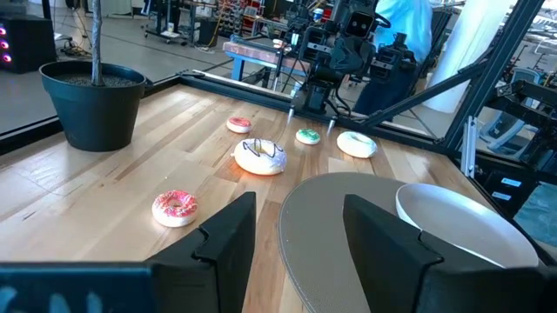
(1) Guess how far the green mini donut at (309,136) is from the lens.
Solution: 592 millimeters
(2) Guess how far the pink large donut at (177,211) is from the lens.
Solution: 296 millimeters
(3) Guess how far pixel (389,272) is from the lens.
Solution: 74 millimeters
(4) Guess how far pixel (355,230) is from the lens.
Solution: 94 millimeters
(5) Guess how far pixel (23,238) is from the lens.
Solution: 246 millimeters
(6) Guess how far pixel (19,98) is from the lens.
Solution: 2273 millimeters
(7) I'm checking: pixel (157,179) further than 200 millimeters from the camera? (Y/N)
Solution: Y
